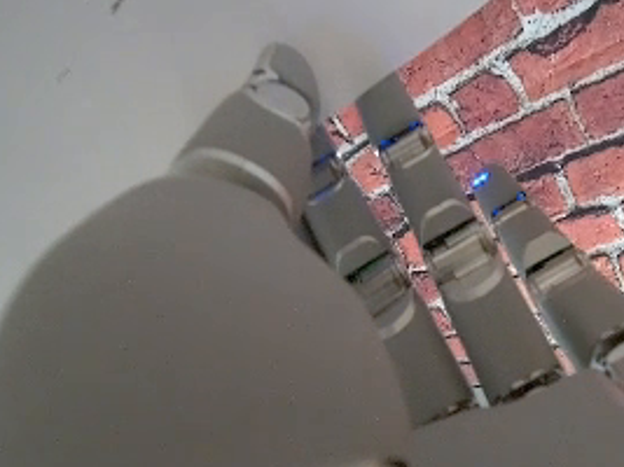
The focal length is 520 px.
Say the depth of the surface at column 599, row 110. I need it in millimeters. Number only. 521
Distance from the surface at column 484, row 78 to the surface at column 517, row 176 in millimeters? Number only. 122
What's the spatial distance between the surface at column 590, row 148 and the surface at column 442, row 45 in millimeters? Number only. 200
